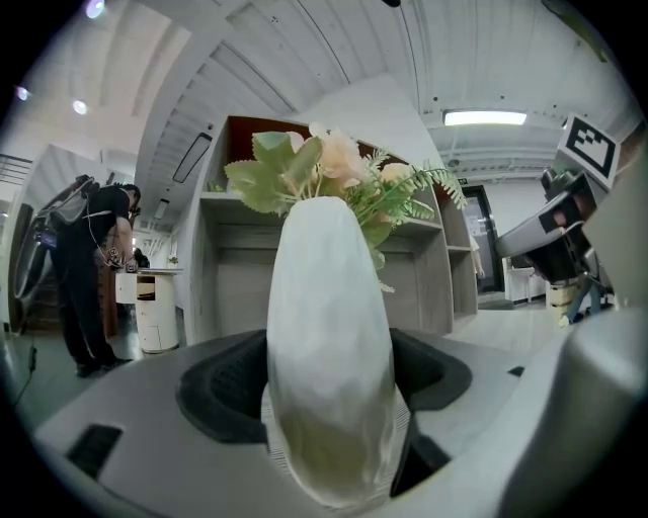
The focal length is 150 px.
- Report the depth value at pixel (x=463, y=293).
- 52.9 cm
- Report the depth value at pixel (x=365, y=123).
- 88.9 cm
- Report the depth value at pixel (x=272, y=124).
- 26.9 cm
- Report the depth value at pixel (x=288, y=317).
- 6.8 cm
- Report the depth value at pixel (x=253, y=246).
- 32.6 cm
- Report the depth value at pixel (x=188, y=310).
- 16.1 cm
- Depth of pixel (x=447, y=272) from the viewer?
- 39.9 cm
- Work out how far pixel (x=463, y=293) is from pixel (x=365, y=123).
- 124.0 cm
